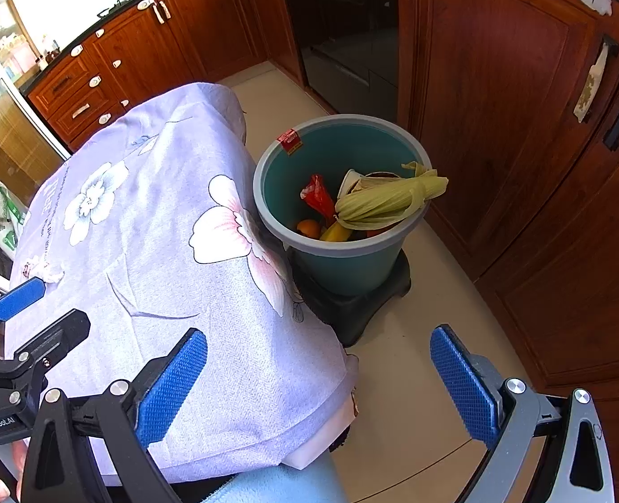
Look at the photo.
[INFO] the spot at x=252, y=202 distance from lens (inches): 14
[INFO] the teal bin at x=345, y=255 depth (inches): 12
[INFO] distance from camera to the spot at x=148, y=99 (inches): 44
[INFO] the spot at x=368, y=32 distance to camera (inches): 17
